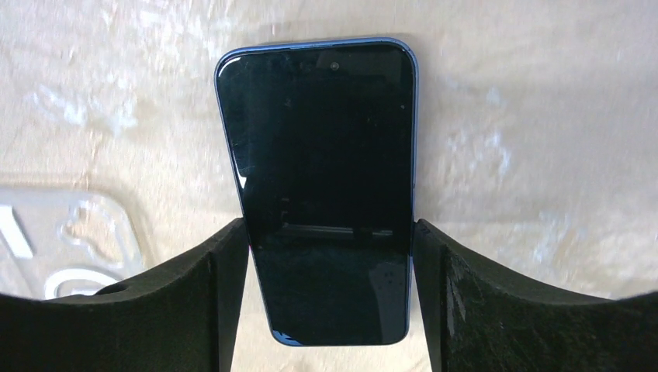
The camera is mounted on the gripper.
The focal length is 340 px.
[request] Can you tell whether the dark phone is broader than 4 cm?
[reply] Yep.
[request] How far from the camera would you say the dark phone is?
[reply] Approximately 11.9 cm.
